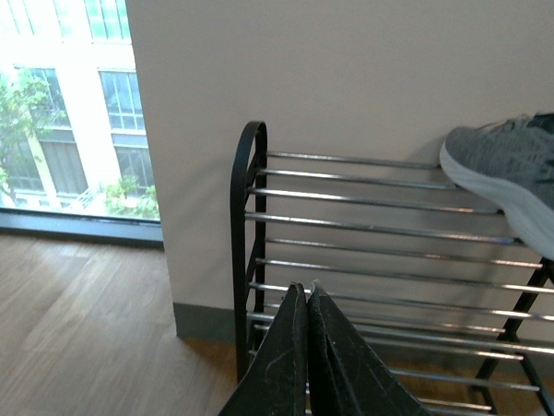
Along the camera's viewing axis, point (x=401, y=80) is 0.49 metres out.
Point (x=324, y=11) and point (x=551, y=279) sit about 0.52 metres from each other.
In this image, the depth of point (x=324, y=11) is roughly 0.46 metres.
